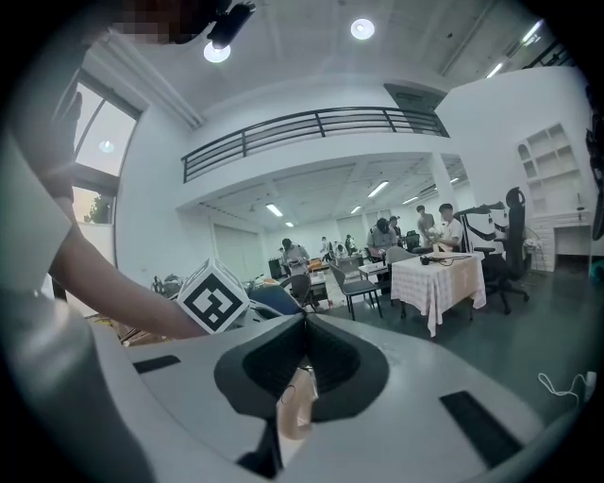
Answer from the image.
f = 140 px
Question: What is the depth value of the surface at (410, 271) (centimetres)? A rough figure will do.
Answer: Approximately 117cm

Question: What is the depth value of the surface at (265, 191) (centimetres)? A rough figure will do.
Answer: Approximately 355cm

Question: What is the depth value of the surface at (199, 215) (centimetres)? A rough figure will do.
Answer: Approximately 329cm

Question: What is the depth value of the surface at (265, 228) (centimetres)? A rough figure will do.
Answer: Approximately 698cm

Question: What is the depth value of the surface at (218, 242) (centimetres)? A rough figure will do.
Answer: Approximately 397cm

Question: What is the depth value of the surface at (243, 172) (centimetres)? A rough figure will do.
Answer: Approximately 241cm

